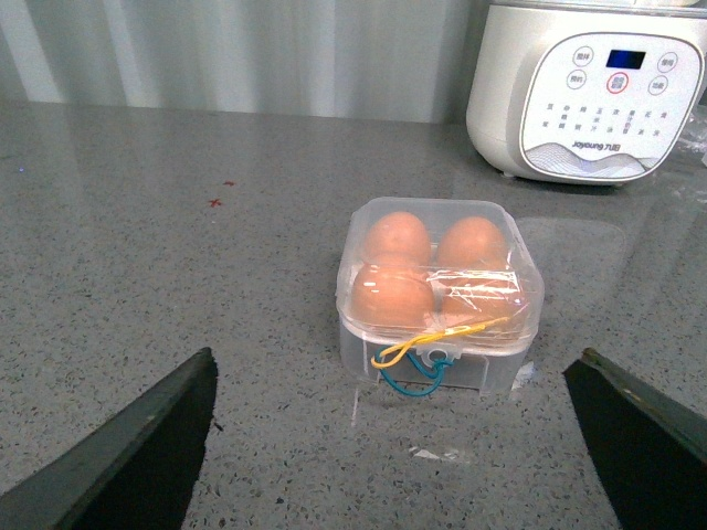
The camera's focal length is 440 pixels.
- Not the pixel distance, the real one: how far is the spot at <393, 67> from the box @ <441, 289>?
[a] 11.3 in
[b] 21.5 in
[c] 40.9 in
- [b] 21.5 in
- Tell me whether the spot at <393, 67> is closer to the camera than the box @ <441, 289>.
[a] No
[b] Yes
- [a] No
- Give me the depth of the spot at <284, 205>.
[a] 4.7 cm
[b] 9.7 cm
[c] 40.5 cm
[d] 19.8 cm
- [c] 40.5 cm
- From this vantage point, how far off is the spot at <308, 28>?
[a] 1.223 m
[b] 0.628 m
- [b] 0.628 m
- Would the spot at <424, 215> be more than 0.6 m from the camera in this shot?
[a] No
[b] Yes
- [a] No
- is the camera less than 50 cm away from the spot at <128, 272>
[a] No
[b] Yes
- [b] Yes
